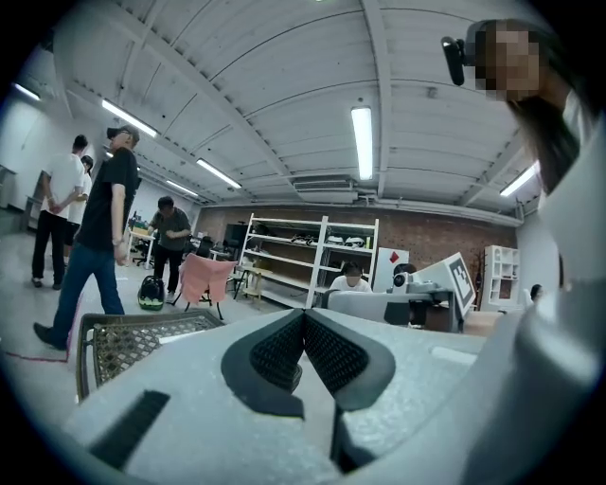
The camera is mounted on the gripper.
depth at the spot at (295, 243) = 3.4 m
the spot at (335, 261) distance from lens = 2.8 m
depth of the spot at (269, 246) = 4.0 m
